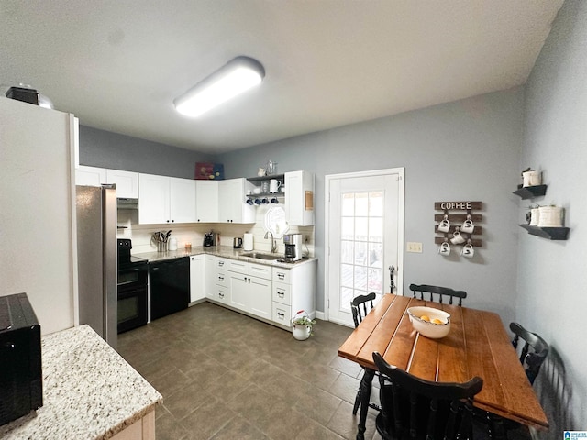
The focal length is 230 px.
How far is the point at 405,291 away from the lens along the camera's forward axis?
276 centimetres

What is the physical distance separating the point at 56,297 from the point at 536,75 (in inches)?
139

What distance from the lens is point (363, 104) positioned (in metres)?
2.56

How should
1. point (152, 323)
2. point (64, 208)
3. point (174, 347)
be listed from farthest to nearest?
1. point (152, 323)
2. point (174, 347)
3. point (64, 208)

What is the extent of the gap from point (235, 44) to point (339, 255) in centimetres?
261

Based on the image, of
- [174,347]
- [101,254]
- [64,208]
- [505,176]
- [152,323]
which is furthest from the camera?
[152,323]

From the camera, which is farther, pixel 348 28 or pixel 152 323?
pixel 152 323

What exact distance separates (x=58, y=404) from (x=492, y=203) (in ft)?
10.6

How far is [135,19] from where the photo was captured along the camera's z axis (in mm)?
1429

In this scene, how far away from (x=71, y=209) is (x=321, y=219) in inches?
107

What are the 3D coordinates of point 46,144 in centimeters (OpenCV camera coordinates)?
(-121, -37, 113)

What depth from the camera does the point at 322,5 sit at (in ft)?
4.37

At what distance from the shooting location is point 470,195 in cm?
239

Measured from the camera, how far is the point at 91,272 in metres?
1.72

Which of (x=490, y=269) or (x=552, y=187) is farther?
(x=490, y=269)

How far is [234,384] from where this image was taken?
213 centimetres

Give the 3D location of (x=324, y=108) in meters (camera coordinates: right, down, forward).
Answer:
(0.35, -1.28, 2.68)

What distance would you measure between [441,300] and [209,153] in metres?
4.62

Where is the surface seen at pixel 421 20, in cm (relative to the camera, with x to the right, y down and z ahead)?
(79, -124, 144)

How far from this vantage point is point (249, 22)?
57.2 inches

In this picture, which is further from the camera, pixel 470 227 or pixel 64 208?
pixel 470 227

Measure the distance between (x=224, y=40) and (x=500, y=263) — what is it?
10.1ft

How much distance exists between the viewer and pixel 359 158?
3.10 meters
